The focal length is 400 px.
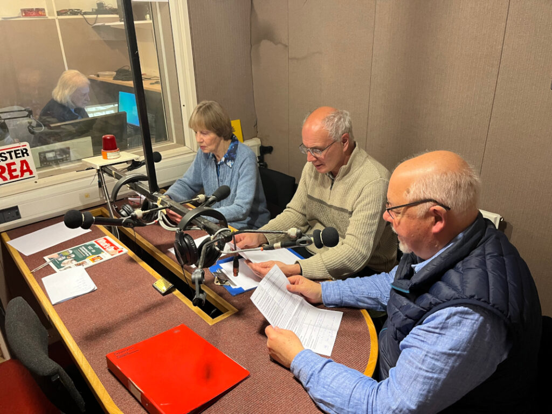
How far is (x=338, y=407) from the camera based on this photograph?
1.06m

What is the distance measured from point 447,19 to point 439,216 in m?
1.42

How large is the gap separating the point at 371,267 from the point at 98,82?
2.02 metres

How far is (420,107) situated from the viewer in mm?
2262

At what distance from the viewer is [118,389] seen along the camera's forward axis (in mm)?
1168

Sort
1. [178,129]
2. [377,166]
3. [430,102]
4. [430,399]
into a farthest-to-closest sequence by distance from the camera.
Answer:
[178,129] → [430,102] → [377,166] → [430,399]

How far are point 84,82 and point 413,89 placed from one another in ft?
6.46

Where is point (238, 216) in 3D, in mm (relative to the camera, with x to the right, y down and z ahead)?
(-207, 55, 2229)

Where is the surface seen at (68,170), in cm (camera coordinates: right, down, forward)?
(-131, -23, 254)

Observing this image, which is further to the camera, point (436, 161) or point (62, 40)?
point (62, 40)

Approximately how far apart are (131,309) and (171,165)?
1.47 m

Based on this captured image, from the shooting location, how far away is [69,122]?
2.48m

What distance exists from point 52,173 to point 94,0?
1.08m

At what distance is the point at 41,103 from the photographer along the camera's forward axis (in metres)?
2.35

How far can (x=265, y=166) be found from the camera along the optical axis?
3381 millimetres

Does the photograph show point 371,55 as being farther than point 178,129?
No

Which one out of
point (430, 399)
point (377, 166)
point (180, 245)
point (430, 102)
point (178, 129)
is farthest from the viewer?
point (178, 129)

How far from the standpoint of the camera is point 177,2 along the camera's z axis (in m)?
2.68

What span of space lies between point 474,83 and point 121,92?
2127mm

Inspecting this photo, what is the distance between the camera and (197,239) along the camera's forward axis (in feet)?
6.55

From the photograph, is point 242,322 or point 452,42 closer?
point 242,322

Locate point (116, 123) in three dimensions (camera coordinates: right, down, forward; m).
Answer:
(-1.07, -0.56, 2.71)

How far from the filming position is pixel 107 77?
2.60 m
